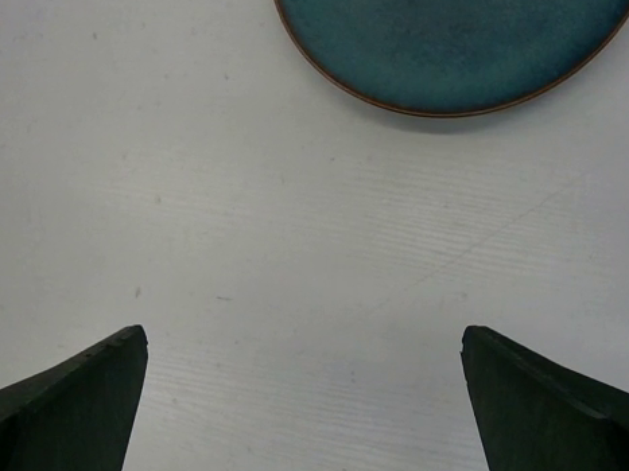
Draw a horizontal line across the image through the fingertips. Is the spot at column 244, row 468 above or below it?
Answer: In the image, the spot at column 244, row 468 is below the fingertips.
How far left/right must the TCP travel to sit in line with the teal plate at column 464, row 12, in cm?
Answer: From here, 9.5 centimeters right.
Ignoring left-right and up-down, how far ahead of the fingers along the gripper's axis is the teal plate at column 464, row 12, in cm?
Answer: Roughly 22.8 centimeters ahead of the tips.
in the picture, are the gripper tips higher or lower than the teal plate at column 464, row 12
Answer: The gripper tips are lower in the picture.
